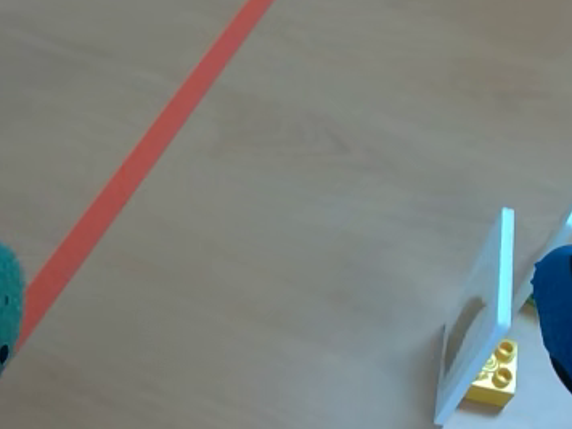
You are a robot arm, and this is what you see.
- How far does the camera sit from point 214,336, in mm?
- approx. 369 mm
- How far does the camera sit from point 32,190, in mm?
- approx. 434 mm
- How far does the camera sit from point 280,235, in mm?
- approx. 412 mm
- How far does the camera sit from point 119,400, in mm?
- approx. 346 mm
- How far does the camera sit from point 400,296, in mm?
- approx. 385 mm
